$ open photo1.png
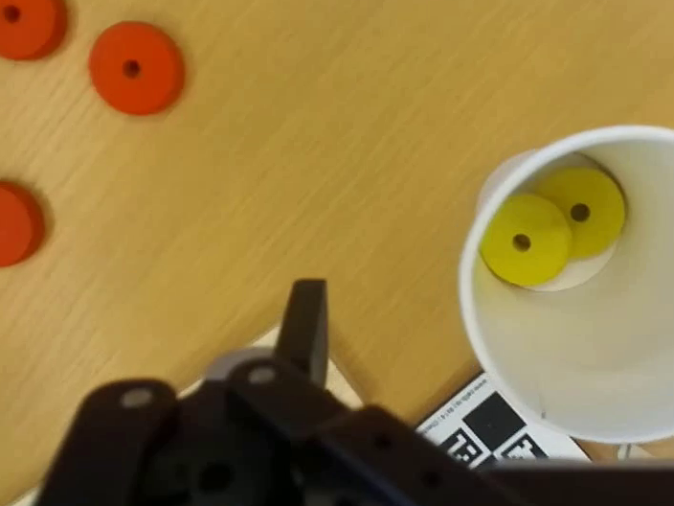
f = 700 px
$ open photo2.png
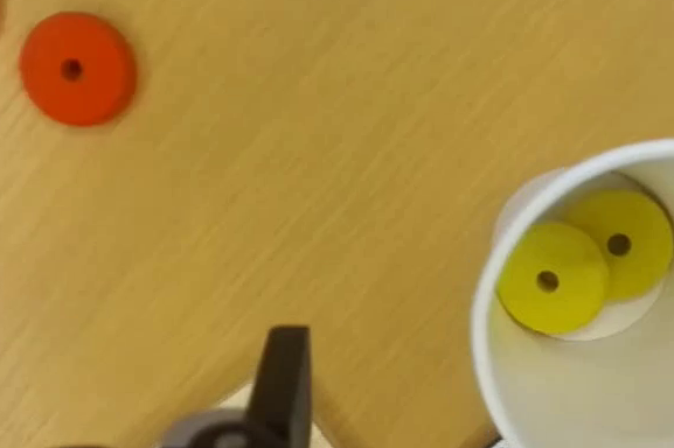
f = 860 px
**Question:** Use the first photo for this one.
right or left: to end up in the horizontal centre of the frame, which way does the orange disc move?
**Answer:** Right

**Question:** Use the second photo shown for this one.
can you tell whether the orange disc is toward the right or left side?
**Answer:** Left

